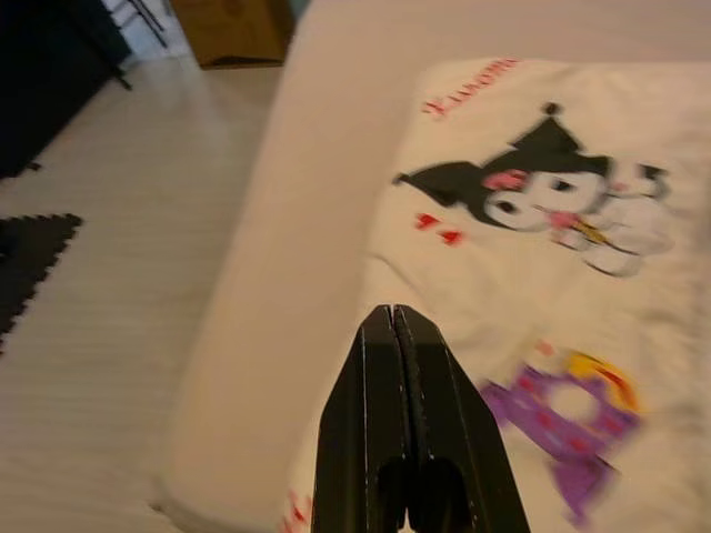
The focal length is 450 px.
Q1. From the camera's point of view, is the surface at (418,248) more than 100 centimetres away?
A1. No.

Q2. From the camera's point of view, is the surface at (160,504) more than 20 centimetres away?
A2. Yes.

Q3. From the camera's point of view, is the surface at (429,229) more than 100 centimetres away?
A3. No.

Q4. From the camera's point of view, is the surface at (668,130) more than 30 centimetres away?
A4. Yes.

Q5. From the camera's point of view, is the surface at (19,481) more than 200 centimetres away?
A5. No.

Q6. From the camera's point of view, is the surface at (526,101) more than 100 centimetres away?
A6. No.

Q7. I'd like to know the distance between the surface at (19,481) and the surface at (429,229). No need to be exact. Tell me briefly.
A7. The straight-line distance between the surface at (19,481) and the surface at (429,229) is 104 centimetres.

